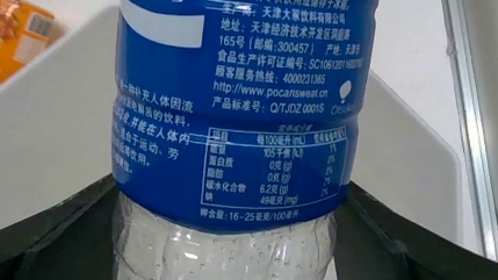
How far are the tips of the gripper jaws from the orange bottle? Reply in plain English.
Answer: 38.7 cm from the fingertips.
